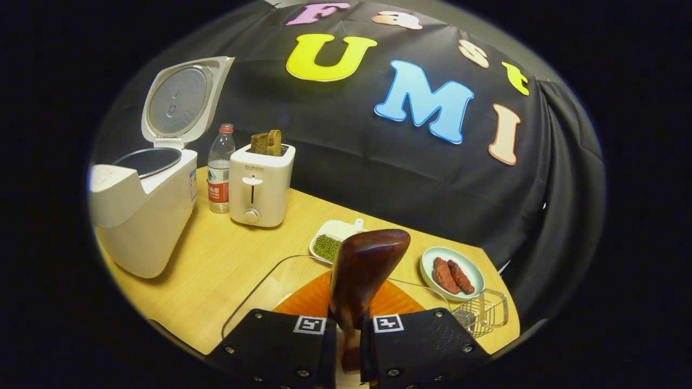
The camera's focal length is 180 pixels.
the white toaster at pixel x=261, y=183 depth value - 284 mm
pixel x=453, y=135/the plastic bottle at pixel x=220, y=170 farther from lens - pixel x=453, y=135
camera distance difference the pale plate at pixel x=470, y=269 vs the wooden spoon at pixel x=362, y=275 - 283 mm
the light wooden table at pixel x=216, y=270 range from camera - 200 mm
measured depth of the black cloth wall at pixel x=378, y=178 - 595 mm
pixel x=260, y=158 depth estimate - 278 mm
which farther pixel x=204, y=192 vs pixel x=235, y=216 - pixel x=204, y=192
